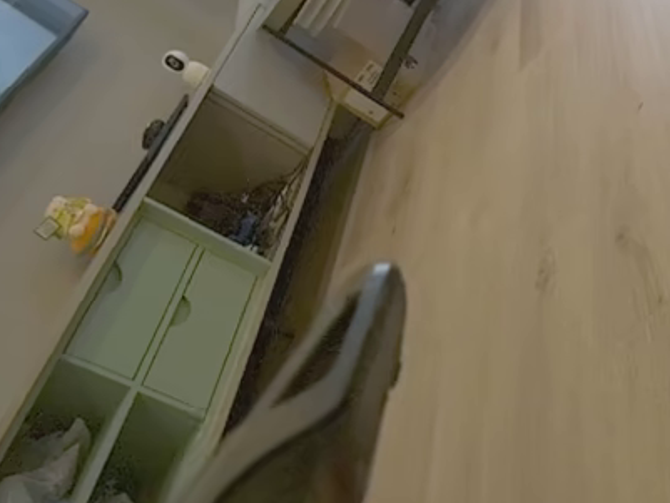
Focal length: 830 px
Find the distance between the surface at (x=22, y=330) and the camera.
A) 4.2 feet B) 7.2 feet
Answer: B)
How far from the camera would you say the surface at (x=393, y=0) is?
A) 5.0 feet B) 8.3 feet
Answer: B)
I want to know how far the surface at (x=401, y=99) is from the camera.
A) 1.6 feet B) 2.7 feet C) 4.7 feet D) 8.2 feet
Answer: D)
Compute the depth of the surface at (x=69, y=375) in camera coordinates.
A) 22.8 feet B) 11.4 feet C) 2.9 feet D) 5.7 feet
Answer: D)
